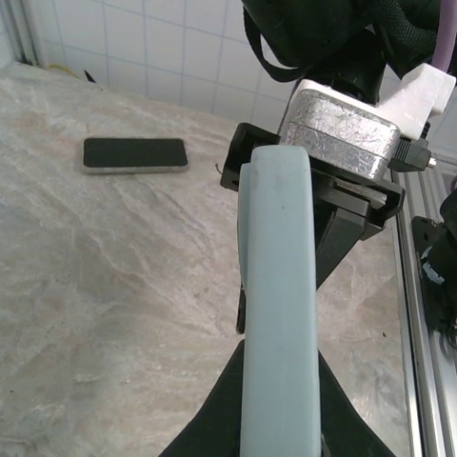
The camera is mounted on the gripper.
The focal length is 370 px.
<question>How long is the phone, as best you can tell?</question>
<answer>Approx. 0.144 m</answer>
